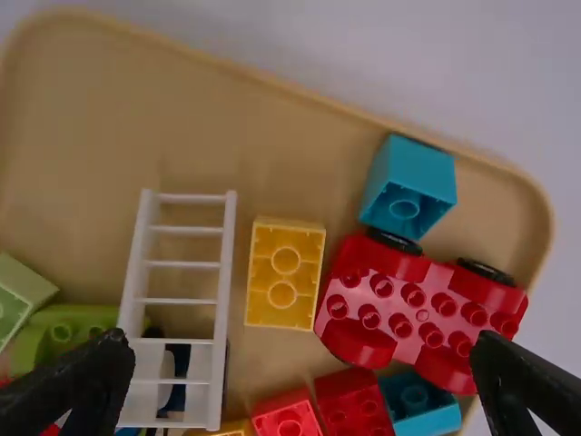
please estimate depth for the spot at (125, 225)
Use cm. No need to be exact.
It's 18 cm away.
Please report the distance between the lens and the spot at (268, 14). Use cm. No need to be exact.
About 16 cm.
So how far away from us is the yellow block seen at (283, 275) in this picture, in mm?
Roughly 164 mm.
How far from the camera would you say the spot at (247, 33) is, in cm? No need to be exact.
I'd estimate 16 cm.
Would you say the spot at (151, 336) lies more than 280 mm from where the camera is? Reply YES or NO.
NO
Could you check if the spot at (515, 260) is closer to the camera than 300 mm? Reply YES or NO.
YES
